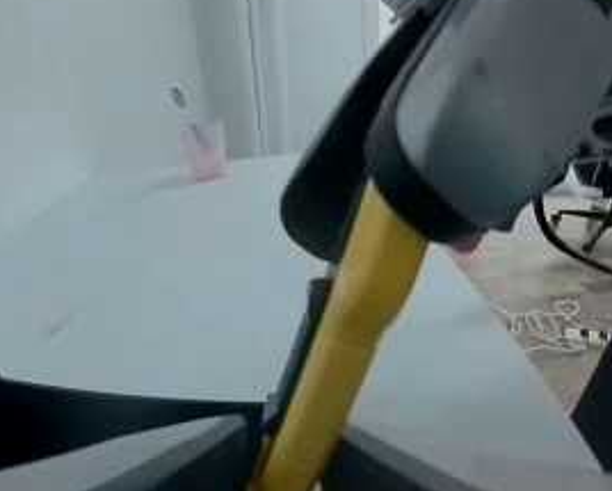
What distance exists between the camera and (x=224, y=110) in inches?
67.68

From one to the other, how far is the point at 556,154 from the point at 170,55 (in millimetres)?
1467

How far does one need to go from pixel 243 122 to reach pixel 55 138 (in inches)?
49.88

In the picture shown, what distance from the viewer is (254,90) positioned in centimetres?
161.2

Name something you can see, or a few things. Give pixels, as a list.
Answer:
- yellow utility knife [334,348]

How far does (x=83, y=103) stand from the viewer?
24.75 inches

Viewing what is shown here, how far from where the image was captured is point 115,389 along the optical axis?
7.59 inches

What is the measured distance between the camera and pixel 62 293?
283 millimetres

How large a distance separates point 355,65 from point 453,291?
1761 mm

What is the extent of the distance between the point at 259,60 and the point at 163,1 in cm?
56.4

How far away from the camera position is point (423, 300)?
24.8cm

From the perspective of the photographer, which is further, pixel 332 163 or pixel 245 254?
pixel 245 254

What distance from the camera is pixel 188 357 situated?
217 millimetres

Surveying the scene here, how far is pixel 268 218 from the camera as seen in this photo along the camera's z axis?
39.7cm

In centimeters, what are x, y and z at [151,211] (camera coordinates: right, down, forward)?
(-20.9, -4.8, 44.0)

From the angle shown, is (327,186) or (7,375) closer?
(327,186)

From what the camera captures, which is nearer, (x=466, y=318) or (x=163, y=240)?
(x=466, y=318)

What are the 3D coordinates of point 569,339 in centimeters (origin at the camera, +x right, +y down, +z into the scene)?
(89.8, 31.2, 99.1)
